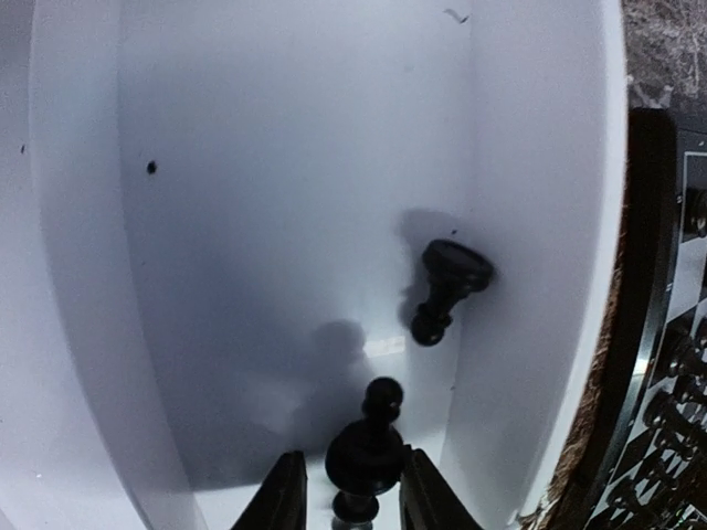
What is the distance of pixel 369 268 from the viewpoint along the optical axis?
83mm

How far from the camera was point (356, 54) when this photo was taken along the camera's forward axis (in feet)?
0.23

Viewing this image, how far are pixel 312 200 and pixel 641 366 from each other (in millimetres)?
135

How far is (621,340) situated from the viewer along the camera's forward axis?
11.8 cm

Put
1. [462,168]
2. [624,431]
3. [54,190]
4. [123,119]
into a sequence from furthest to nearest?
[624,431], [462,168], [123,119], [54,190]

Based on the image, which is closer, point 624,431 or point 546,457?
point 546,457

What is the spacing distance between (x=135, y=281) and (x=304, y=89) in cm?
5.2

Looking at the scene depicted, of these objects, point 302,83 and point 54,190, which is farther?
point 302,83

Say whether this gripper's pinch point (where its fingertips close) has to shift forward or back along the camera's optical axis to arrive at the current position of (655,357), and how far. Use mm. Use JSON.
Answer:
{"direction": "forward", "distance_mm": 19}

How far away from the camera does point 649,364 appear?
0.366 feet

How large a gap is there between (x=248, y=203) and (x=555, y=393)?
7.1cm

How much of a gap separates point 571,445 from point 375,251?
0.14 meters

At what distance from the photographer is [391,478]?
0.08 m

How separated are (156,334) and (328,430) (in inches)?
1.97

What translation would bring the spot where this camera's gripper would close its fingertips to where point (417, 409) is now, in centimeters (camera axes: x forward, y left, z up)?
(0.6, -1.8, 1.5)

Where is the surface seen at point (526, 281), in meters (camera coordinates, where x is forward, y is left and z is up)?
(0.070, -0.036, -0.003)

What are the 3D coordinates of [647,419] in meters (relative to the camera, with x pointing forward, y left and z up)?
(0.122, -0.136, -0.068)

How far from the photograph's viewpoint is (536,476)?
0.07 metres

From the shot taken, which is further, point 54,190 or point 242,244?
point 242,244

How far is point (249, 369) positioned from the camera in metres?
0.08

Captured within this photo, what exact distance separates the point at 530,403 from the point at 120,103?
10.3cm

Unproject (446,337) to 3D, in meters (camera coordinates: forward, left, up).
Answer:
(0.094, -0.026, -0.018)

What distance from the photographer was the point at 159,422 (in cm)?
7.5

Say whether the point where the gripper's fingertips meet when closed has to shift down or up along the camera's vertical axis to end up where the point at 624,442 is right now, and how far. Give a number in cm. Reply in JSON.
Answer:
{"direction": "down", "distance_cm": 2.5}

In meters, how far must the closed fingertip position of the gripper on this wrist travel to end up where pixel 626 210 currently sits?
0.12

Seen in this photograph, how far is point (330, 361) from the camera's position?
0.09 metres

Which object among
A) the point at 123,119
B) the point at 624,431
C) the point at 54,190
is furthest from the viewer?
the point at 624,431
